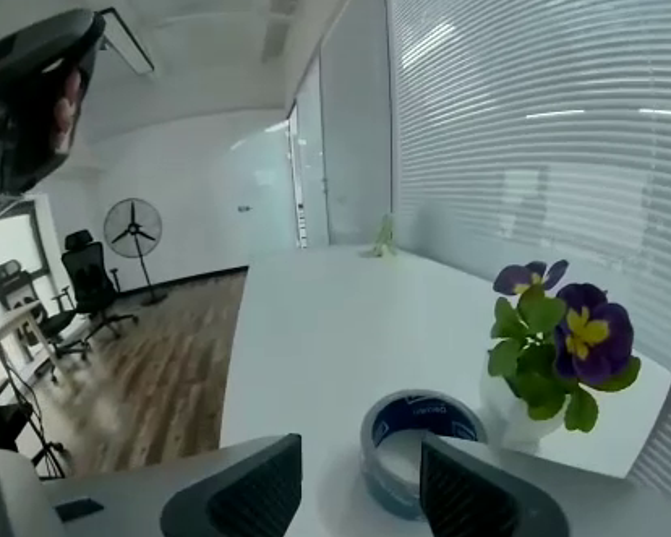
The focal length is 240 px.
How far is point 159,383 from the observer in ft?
4.651

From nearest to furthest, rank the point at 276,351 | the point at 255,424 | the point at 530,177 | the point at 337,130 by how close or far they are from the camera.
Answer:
the point at 255,424
the point at 276,351
the point at 530,177
the point at 337,130

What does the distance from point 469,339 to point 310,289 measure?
1.350 ft

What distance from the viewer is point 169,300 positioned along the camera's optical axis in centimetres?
282.1

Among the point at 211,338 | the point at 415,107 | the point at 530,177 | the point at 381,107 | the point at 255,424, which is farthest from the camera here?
the point at 211,338

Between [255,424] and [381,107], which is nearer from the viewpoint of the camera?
[255,424]

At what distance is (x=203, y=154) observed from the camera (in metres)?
3.146

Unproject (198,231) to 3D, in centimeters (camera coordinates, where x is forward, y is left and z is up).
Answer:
(332.5, 192.5, 55.9)

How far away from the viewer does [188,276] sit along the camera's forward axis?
11.152 ft

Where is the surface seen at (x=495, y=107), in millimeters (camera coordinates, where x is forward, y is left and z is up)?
(500, -383, 425)

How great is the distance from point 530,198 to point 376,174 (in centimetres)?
76.3

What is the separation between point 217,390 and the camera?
1.369 metres

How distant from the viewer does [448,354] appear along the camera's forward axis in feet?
1.125

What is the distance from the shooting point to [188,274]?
11.123ft

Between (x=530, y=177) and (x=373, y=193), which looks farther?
(x=373, y=193)

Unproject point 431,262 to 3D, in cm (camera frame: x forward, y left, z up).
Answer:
(84.2, -34.5, 3.0)

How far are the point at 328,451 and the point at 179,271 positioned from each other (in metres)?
3.866

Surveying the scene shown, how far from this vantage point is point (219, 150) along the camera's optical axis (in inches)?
125.42

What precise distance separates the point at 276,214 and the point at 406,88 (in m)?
2.937

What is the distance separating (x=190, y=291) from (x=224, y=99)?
2.616 metres

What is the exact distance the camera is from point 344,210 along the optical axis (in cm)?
158.4

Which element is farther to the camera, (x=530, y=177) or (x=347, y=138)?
(x=347, y=138)

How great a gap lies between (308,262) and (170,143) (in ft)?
11.343
